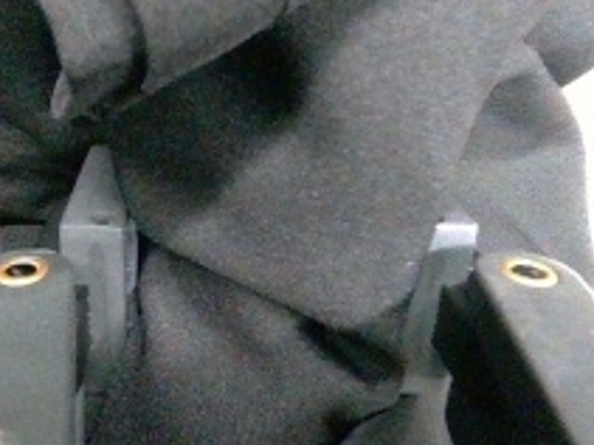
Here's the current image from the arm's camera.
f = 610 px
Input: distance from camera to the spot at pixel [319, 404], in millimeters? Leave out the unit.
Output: 88
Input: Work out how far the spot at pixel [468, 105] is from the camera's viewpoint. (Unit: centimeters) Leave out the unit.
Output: 8.1
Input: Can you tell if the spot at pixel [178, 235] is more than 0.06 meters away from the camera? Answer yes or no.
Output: yes
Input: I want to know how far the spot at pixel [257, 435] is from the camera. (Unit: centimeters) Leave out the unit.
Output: 8.7
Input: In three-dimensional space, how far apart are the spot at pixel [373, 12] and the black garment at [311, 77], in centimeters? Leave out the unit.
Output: 1.0
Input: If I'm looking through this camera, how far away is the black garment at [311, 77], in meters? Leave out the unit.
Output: 0.075
